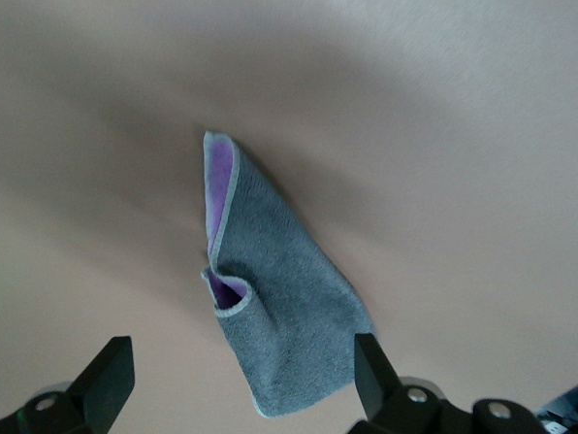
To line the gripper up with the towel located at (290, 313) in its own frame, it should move 0.028 m to the right and 0.042 m down.
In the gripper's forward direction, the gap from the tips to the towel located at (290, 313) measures 0.126 m.
